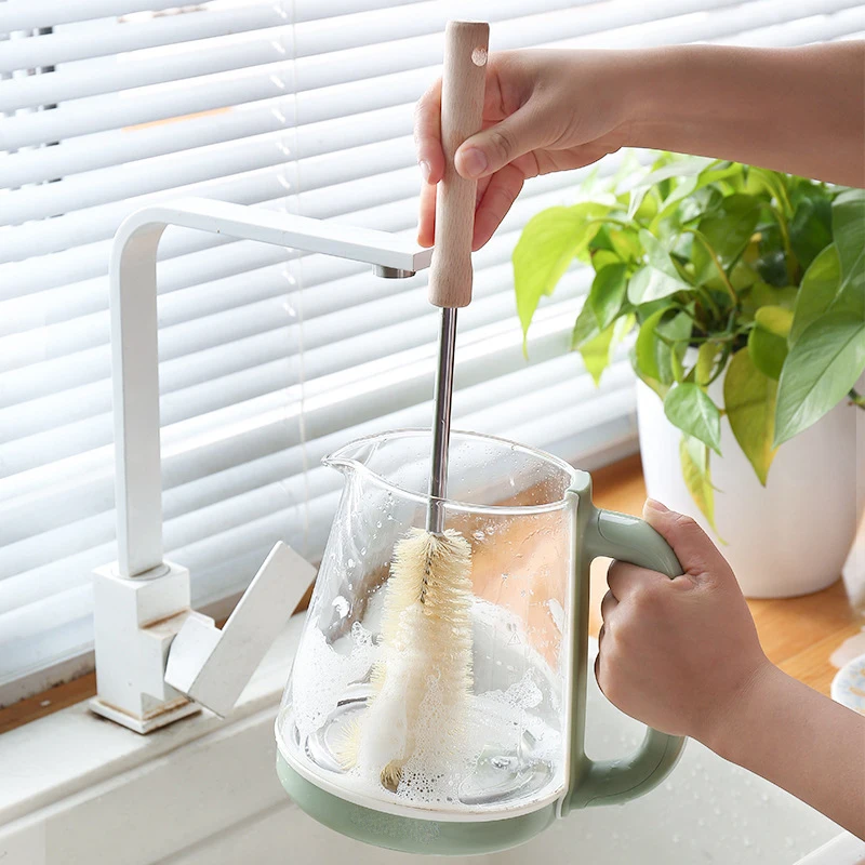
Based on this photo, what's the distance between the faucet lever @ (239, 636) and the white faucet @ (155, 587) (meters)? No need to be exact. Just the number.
0.06

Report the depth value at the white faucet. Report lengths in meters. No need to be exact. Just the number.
1.08

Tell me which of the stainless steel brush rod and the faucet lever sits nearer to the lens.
stainless steel brush rod

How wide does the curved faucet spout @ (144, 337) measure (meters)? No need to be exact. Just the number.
0.21

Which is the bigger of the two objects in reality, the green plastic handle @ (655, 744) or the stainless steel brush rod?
green plastic handle

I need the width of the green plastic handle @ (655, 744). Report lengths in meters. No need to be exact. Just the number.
0.06

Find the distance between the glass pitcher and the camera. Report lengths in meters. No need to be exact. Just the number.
0.90

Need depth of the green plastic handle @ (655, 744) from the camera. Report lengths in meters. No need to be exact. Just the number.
0.93

